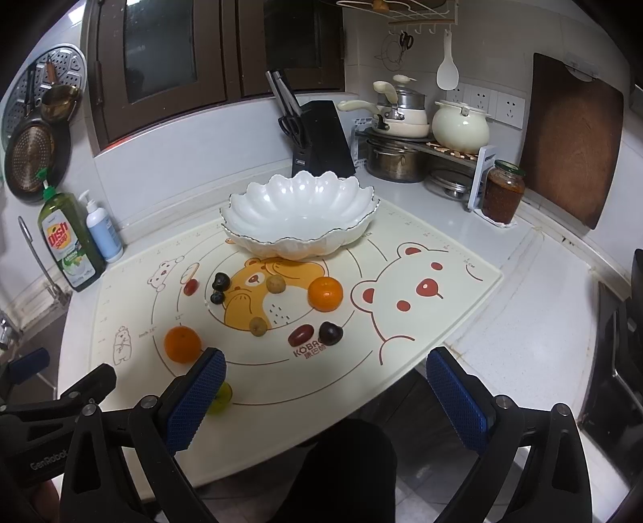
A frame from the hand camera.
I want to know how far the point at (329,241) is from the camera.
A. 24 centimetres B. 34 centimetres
B

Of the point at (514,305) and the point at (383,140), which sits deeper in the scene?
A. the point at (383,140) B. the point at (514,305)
A

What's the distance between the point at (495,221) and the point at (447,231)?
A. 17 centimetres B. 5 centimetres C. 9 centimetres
A

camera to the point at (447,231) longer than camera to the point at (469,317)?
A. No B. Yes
B

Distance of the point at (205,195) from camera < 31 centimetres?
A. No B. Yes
A

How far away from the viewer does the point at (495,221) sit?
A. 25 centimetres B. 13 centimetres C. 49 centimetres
C

